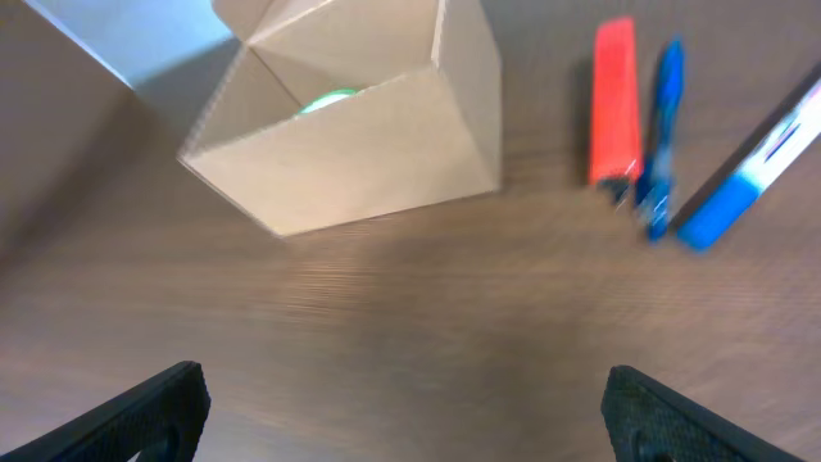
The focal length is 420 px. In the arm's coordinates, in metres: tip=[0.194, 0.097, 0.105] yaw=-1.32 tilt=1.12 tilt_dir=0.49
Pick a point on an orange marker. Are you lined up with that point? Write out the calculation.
Orange marker: pixel (617, 166)
Spot straight below the gripper: (529, 454)
Gap right in the picture ≈ 0.069 m
Gap up in the picture ≈ 0.117 m
Picture right, in the arm's axes = (cos(yaw), sin(yaw)) = (cos(-1.32), sin(-1.32)) = (0.248, -0.969)
Picture up, in the arm's axes = (-sin(yaw), cos(yaw)) = (0.969, 0.248)
Move = gap right · picture right + gap up · picture up = 0.069 · (0.248, -0.969) + 0.117 · (0.969, 0.248) = (0.130, -0.038) m
Target = tip + move = (0.194, 0.097) + (0.130, -0.038) = (0.324, 0.059) m
Length of the move = √(0.130² + (-0.038)²) = 0.135 m
Lined up (within 0.02 m)? 0.135 ≥ 0.02, so no
